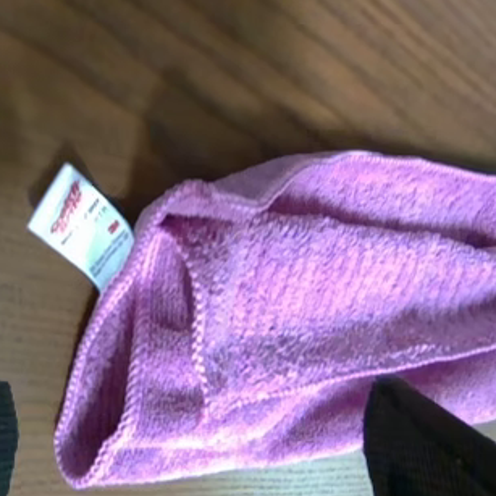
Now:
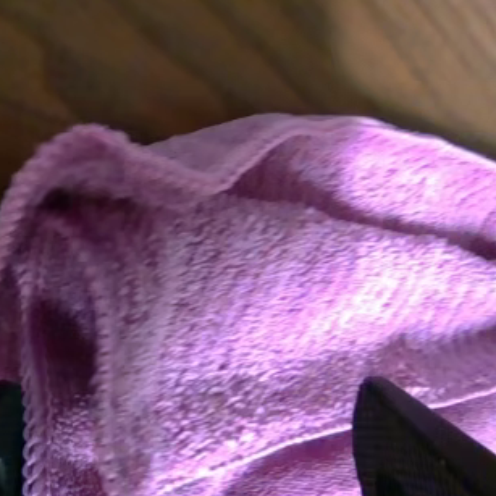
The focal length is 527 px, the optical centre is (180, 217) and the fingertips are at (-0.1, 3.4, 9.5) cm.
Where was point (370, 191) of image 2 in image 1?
[372, 199]
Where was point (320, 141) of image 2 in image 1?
[328, 168]
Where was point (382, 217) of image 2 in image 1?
[384, 219]
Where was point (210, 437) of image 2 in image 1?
[265, 372]
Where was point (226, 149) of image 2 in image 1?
[265, 182]
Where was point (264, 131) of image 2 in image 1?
[288, 169]
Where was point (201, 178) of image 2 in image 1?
[251, 203]
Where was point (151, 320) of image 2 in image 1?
[224, 294]
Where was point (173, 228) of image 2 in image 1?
[236, 236]
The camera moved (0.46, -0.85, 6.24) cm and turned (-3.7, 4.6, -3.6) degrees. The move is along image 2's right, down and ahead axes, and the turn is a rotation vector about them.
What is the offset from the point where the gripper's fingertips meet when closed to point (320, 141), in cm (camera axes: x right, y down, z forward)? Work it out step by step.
Same point in image 1: (328, 168)
Lens distortion: small
With the camera's turn undone = (328, 168) rotated by (3.7, -4.6, 3.6) degrees = (288, 143)
Shift in x = 288 - 320 = -32 px
Pixels from centre = 288 - 180 = 108 px
Depth = (focal length · move right - pixels from centre · move ahead) / shift = (527 · 0.46 - 108 · 6.24) / (-32) = (242.42 - 673.92) / (-32) = -431.5 / (-32) = 13.5 cm
Right of the camera = (x - centre x) · depth / focal length = (320 - 180) · 13.5 / 527 = 3.6 cm
Down from the camera = (y - centre y) · depth / focal length = (141 - 217) · 13.5 / 527 = -1.9 cm
From the fingertips = (right, down, depth) - fingertips = (3.6, -1.9, 13.5) - (-0.1, 3.4, 9.5) = (3.7, -5.3, 4.0) cm
Between the fingers? no
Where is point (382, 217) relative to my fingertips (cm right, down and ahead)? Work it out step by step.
Same point in image 1: (384, 219)
Lens distortion: small
With the camera's turn undone = (384, 219) rotated by (3.7, -4.6, 3.6) degrees = (337, 197)
Shift in x = 337 - 382 = -45 px
Pixels from centre = 337 - 180 = 157 px
Depth = (focal length · move right - pixels from centre · move ahead) / shift = (527 · 0.46 - 157 · 6.24) / (-45) = (242.42 - 979.68) / (-45) = -737.26 / (-45) = 16.4 cm
Right of the camera = (x - centre x) · depth / focal length = (382 - 180) · 16.4 / 527 = 6.3 cm
Down from the camera = (y - centre y) · depth / focal length = (217 - 217) · 16.4 / 527 = 0.0 cm
From the fingertips = (right, down, depth) - fingertips = (6.3, 0.0, 16.4) - (-0.1, 3.4, 9.5) = (6.4, -3.4, 6.9) cm
Between the fingers? no
